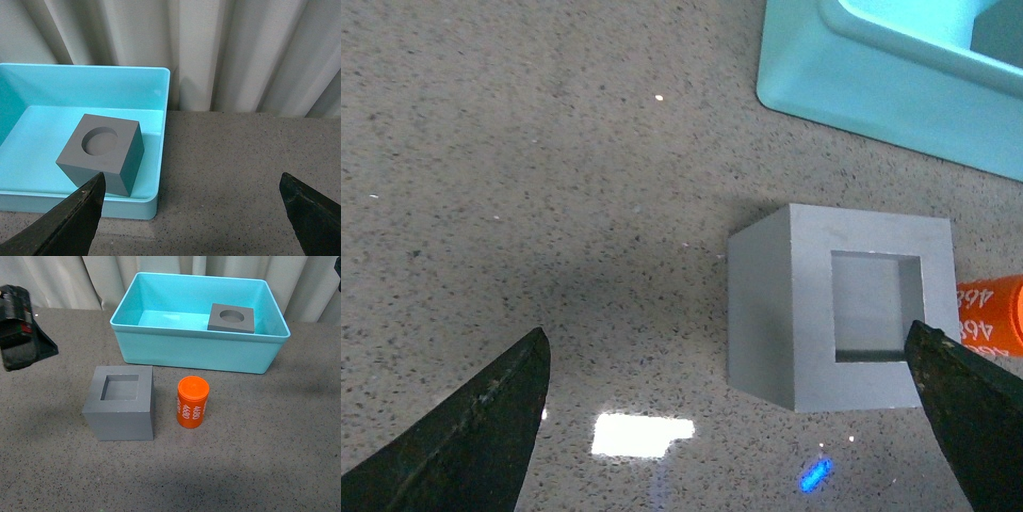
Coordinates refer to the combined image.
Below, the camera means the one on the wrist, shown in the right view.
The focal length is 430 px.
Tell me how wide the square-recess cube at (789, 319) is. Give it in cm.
11.6
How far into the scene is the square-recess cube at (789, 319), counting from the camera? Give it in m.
0.183
